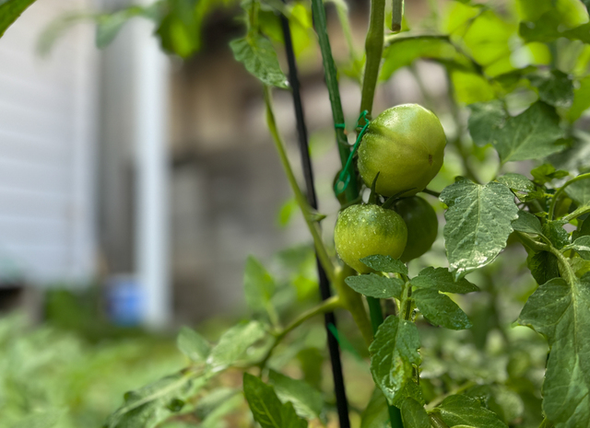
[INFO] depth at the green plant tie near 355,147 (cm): 41.9
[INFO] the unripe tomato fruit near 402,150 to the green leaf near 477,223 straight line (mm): 67
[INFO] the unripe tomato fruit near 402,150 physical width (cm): 6.1
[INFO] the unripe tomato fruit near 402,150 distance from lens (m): 0.383
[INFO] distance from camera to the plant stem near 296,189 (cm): 49.5
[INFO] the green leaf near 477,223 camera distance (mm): 351
